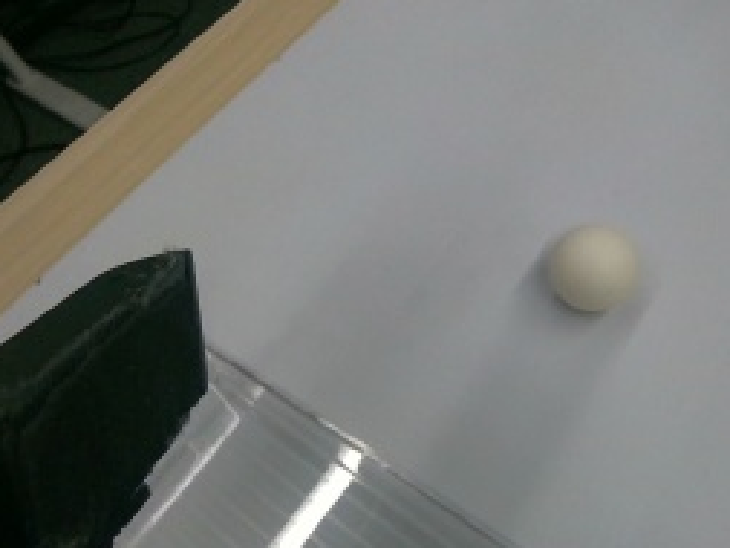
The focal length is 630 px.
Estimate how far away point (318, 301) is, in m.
0.314
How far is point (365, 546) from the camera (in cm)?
25.0
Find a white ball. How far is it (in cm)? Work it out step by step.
Pixel: (595, 261)
Edge pixels: (549, 268), (639, 268)
Size in the image = 639 − 549 = 90 px
Actual size ≈ 3.9 cm
Distance = focal length × actual size ÷ size in the image = 630 × 3.9 ÷ 90 = 27.3 cm
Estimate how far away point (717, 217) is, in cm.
31.7
